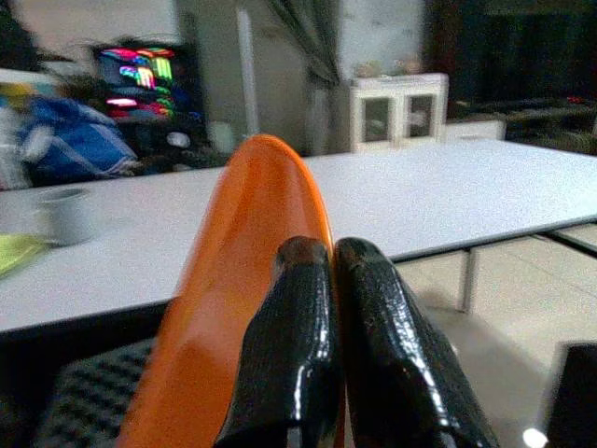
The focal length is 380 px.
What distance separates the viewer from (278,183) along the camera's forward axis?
163 mm

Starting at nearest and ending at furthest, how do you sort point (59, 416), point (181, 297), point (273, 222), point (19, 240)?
point (273, 222)
point (181, 297)
point (19, 240)
point (59, 416)

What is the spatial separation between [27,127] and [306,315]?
4.165 feet

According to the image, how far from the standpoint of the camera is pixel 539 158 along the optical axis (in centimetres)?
94.6

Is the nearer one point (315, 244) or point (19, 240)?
point (315, 244)

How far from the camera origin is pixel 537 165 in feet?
2.935

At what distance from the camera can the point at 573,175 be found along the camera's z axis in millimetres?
830

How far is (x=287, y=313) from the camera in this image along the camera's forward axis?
64 millimetres

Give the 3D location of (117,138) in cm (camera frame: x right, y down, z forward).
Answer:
(-55.0, -25.1, 115.5)

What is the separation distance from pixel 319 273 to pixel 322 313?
0.037ft

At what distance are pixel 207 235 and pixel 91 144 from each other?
3.544 feet

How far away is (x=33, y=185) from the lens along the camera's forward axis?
108.1 cm

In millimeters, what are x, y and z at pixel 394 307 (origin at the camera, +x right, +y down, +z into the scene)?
(16, 15, 65)

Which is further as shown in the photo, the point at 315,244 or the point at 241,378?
the point at 315,244

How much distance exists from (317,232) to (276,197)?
0.207ft

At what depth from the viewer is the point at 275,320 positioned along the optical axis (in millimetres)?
64

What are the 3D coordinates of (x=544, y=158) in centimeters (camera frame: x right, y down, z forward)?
(61.2, -15.7, 94.3)

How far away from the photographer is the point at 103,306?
43.2cm

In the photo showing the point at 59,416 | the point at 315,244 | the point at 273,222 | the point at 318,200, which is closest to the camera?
the point at 315,244

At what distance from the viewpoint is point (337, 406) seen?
0.062m

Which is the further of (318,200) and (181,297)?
(181,297)

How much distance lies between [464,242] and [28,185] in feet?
3.727
